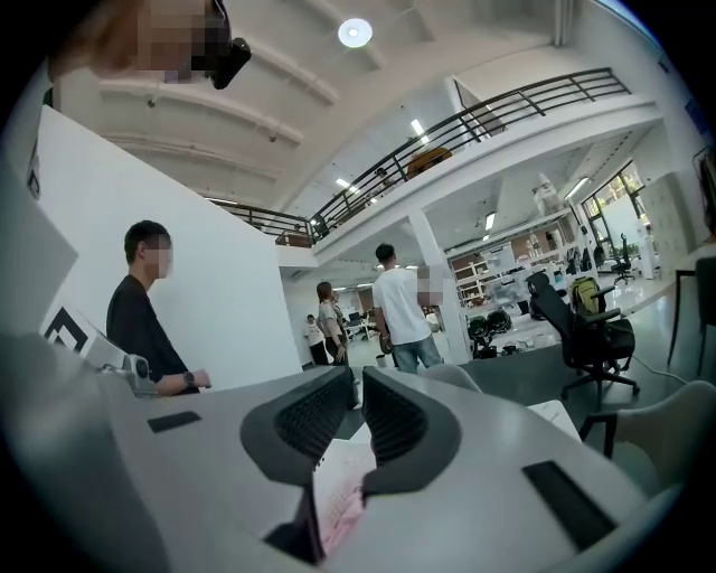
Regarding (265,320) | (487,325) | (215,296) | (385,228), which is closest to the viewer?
(215,296)

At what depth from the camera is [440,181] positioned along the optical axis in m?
2.060

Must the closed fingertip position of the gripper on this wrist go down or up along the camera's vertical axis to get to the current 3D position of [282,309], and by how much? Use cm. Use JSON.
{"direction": "down", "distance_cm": 16.8}

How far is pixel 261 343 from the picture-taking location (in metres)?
1.102

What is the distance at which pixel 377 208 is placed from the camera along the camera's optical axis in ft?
8.714

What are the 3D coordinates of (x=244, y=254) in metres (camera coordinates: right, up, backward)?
(-0.890, 0.231, -1.184)

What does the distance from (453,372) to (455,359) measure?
5.771 ft

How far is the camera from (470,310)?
2047 millimetres

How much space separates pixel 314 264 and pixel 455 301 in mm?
2921

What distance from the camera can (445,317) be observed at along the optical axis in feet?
7.166

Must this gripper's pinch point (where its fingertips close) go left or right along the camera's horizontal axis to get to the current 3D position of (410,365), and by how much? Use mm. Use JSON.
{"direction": "right", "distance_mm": 492}

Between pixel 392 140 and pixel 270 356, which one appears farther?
pixel 392 140

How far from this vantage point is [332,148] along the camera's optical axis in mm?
3421

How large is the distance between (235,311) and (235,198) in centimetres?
616.2

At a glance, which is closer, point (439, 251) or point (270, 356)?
point (270, 356)

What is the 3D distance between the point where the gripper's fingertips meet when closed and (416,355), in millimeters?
1604

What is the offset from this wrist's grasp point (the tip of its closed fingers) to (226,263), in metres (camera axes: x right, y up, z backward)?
(-0.921, 0.197, -0.918)

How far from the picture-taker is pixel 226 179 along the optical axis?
4072 millimetres

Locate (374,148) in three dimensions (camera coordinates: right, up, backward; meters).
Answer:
(0.563, 4.465, -4.681)

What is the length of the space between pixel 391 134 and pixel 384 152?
73.3 cm

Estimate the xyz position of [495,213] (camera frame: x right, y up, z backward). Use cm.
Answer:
(283.8, 145.5, -276.2)

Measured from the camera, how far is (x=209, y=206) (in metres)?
1.044

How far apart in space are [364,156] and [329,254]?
406.0 centimetres

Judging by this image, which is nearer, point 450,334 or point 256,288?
point 256,288

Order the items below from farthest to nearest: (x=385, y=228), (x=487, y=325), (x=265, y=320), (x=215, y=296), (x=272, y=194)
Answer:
(x=272, y=194) → (x=385, y=228) → (x=487, y=325) → (x=265, y=320) → (x=215, y=296)

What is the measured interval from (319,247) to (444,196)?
2.616 m

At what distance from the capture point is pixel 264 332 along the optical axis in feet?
3.788
